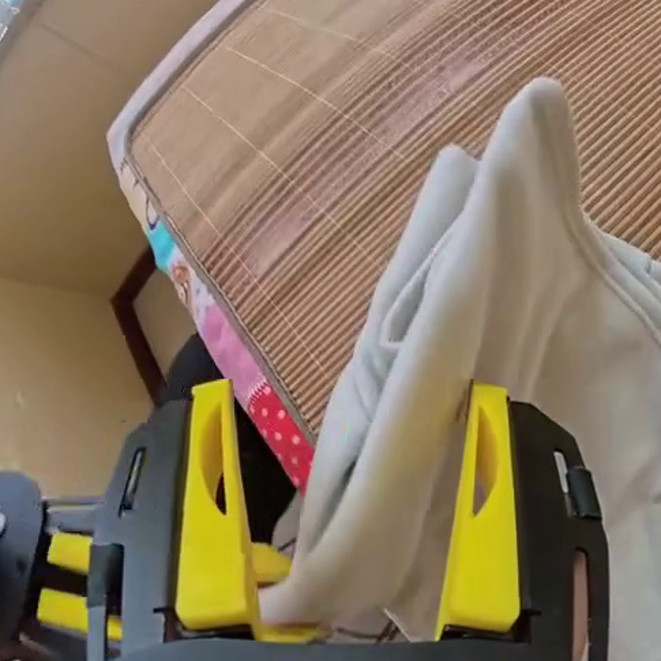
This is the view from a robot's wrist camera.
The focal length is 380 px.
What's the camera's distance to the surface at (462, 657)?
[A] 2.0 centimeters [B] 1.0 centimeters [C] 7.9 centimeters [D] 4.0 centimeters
D
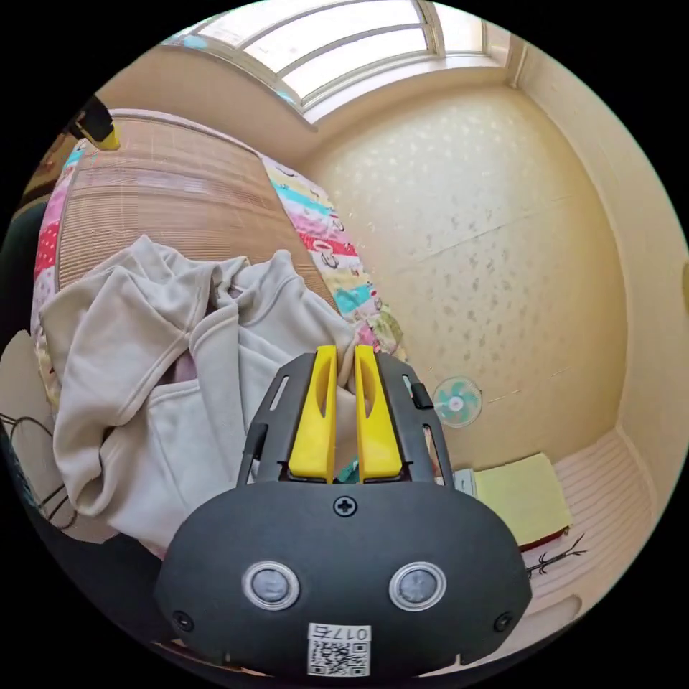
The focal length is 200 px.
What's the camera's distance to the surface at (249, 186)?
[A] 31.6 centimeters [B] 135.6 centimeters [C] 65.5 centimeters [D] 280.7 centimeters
C
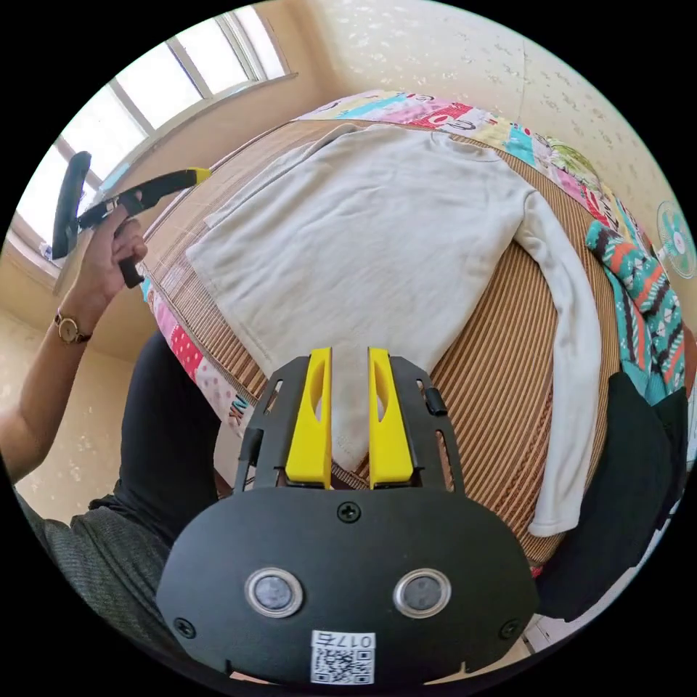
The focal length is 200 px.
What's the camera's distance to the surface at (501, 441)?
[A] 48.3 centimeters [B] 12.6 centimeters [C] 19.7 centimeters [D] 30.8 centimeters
C
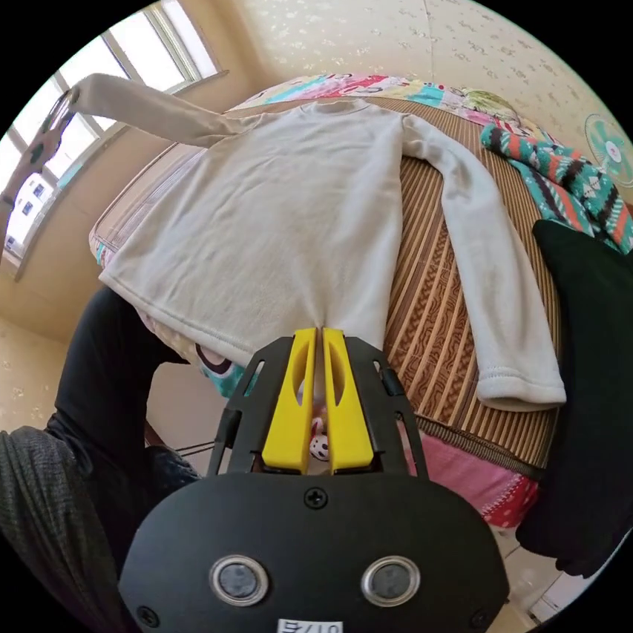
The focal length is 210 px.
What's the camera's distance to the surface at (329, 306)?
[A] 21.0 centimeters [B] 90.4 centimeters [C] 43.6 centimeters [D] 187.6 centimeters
A
